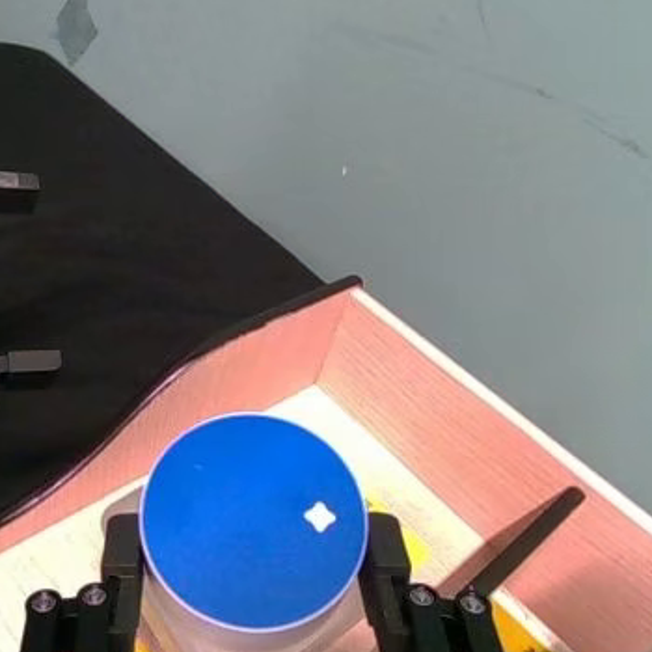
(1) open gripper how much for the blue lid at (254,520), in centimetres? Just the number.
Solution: 4.5
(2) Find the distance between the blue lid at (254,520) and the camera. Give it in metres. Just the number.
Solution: 0.151
